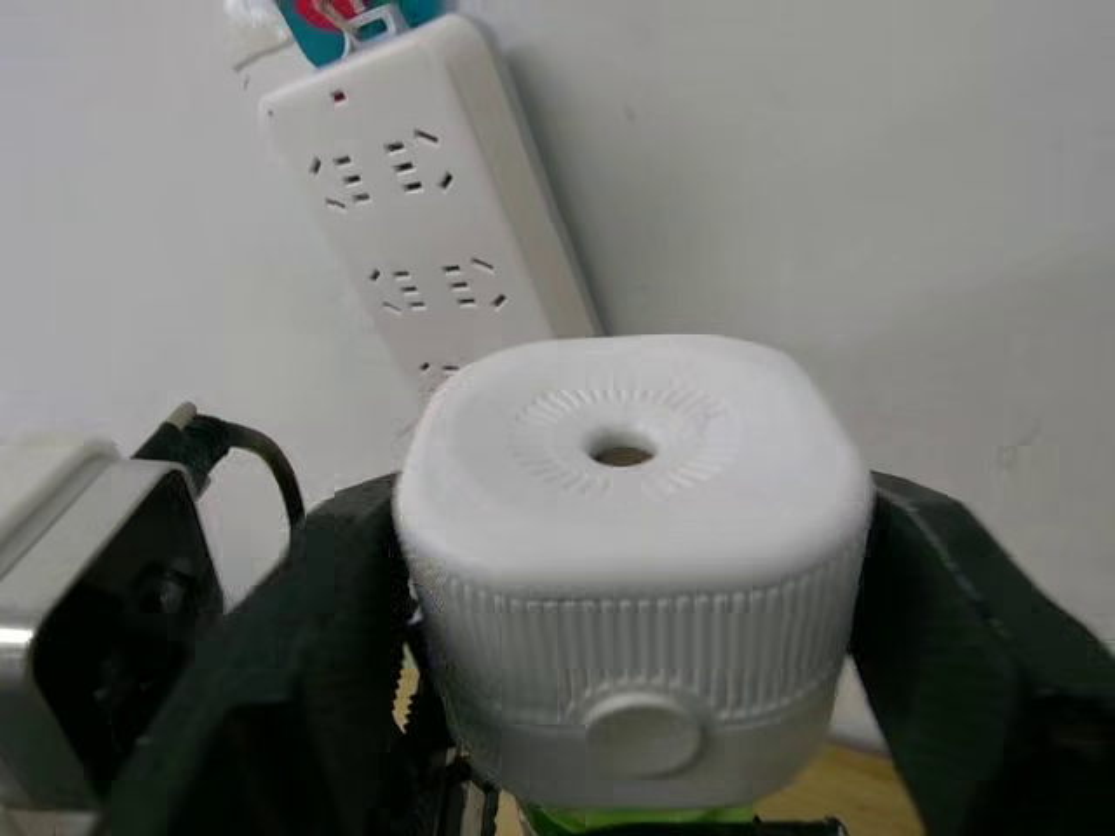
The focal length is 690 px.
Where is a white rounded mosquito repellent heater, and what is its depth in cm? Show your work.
Location: (633, 514)
Edges: (412, 573), (858, 573)
Apparent size = 858 - 412 = 446 px
Actual size ~ 4.8 cm
Distance = focal length * actual size / apparent size = 690 * 4.8 / 446 = 7.4 cm
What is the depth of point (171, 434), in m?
0.131
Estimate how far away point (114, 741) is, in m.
0.093
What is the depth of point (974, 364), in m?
0.185
